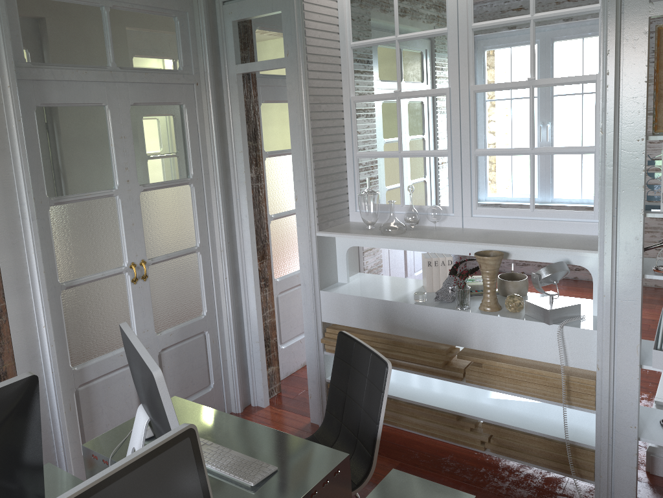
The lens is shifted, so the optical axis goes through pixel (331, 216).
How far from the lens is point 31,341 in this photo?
2.60 metres

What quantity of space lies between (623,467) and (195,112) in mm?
2830

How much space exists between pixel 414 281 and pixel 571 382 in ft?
3.51

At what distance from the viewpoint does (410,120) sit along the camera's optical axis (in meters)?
3.21

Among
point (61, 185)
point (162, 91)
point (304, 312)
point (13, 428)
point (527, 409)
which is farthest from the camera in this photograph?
point (304, 312)

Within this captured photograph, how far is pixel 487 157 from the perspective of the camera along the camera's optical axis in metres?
2.99

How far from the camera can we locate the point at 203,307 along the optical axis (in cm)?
352

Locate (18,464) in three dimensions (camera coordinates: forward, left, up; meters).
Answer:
(1.49, 0.81, -0.64)

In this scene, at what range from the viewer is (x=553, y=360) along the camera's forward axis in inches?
103

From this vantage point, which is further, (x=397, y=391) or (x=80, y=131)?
(x=397, y=391)

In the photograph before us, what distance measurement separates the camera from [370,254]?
5.00 meters

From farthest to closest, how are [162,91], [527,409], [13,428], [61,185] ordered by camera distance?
[162,91] → [527,409] → [61,185] → [13,428]

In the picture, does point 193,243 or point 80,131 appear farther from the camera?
point 193,243

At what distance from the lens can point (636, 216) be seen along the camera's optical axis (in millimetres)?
2312

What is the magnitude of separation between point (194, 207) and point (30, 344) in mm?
1178

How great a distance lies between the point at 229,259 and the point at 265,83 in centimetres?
121

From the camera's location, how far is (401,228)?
3.03 metres

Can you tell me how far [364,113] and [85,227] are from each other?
5.41ft

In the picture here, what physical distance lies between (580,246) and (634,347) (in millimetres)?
470

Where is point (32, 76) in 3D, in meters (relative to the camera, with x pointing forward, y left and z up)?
(2.58, 1.35, 0.63)

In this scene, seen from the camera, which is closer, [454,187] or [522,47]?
[522,47]

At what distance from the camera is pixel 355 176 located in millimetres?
3453

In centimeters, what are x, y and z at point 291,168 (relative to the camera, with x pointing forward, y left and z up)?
(416, 29, 35)
